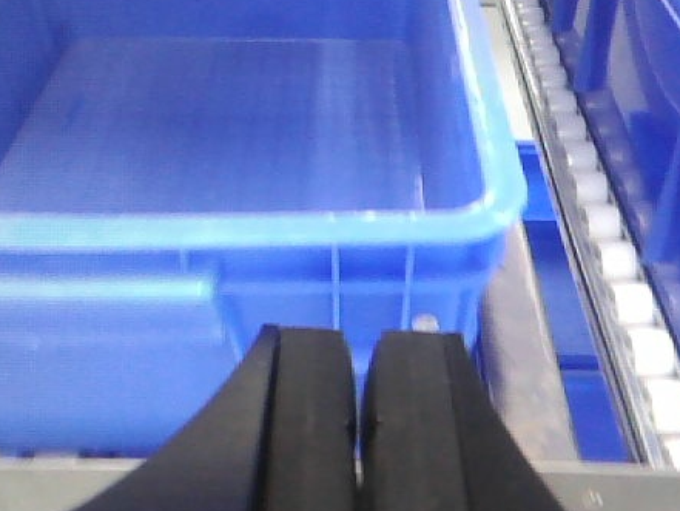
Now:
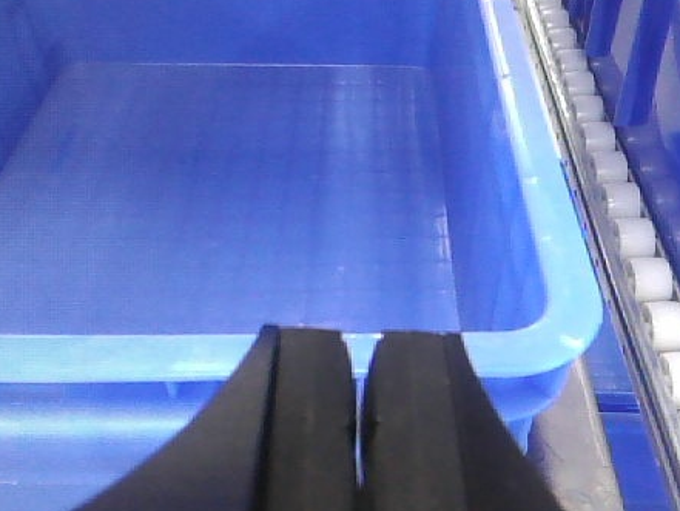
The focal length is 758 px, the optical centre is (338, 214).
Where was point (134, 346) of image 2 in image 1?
[153, 225]
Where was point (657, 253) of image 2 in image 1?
[609, 201]
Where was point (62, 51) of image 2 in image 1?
[69, 28]
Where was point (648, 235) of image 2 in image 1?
[601, 186]
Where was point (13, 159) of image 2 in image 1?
[26, 124]
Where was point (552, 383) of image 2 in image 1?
[489, 256]
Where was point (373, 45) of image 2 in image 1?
[357, 22]
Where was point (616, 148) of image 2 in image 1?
[576, 113]
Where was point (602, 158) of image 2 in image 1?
[563, 121]
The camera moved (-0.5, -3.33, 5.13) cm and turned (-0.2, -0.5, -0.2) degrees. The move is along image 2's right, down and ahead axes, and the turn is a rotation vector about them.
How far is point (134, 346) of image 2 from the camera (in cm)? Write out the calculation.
In image 1: (153, 225)
Lens distortion: small
Without the rotation = (153, 225) rotated by (0.2, 0.5, 0.2) degrees = (160, 222)
Shift in y = 222 - 346 = -124 px
Pixels from centre = 222 - 214 = 8 px
Depth = (focal length * move down - pixels from centre * move ahead) / shift = (758 * (-3.33) - 8 * 5.13) / (-124) = (-2524.14 - 41.04) / (-124) = -2565.18 / (-124) = 20.7 cm
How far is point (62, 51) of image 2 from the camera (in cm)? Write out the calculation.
In image 1: (69, 28)
Lens distortion: small
Without the rotation = (69, 28) rotated by (0.2, 0.5, 0.2) degrees = (77, 25)
Shift in y = 25 - 51 = -26 px
Pixels from centre = 25 - 214 = -189 px
Depth = (focal length * move down - pixels from centre * move ahead) / shift = (758 * (-3.33) - (-189) * 5.13) / (-26) = (-2524.14 - (-969.57)) / (-26) = -1554.57 / (-26) = 59.8 cm
